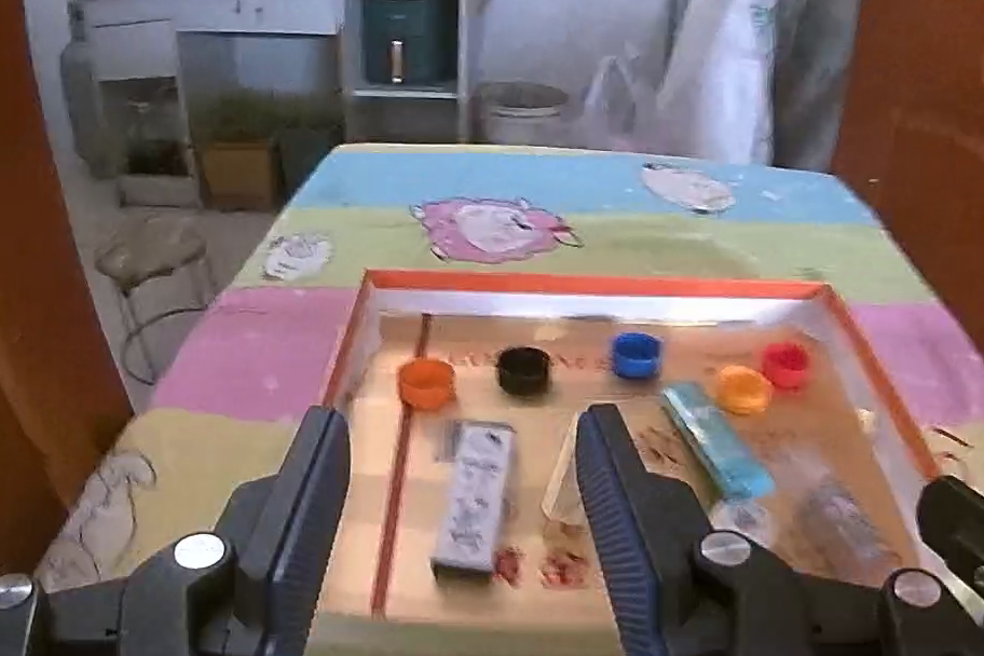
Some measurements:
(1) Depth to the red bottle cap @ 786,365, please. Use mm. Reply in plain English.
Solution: Depth: 357mm.
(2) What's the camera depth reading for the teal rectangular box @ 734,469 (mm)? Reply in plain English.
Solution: Its depth is about 269mm.
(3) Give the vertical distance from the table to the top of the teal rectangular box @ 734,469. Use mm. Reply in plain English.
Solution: It reaches 28mm.
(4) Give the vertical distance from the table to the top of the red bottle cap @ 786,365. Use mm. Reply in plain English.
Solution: It reaches 19mm.
